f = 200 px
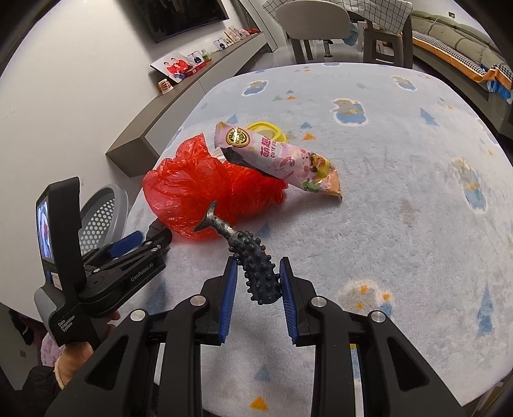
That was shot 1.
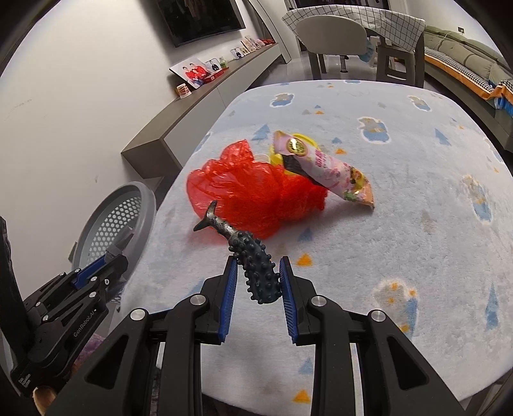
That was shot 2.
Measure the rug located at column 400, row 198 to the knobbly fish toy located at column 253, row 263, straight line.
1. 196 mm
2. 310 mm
1. 196 mm

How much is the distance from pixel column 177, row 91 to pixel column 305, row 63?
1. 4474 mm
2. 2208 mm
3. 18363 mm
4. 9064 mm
2. 2208 mm

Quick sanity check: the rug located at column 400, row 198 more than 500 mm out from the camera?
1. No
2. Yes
1. No

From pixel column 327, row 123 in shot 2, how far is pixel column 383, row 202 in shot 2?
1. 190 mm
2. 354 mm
1. 190 mm

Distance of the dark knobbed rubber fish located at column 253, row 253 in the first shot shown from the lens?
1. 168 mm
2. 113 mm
2. 113 mm

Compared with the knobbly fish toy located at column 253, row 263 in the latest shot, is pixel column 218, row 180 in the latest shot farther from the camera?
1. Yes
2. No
1. Yes

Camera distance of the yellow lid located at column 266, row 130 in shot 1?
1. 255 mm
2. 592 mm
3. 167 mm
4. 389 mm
1. 255 mm

